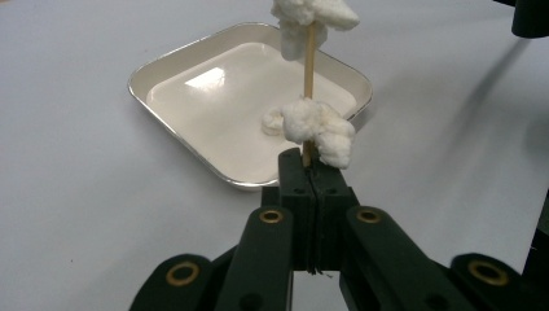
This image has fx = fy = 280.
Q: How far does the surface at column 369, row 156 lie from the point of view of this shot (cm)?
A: The camera is 20.4 cm from the surface at column 369, row 156.
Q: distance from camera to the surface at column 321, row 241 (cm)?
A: About 7.8 cm.
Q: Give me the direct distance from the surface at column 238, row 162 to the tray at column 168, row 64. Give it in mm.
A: 113 mm or so.
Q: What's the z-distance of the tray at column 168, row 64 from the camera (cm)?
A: 23.5 cm.
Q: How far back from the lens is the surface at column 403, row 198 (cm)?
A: It's about 18.4 cm away.
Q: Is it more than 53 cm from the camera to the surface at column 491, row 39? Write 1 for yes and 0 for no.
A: 0
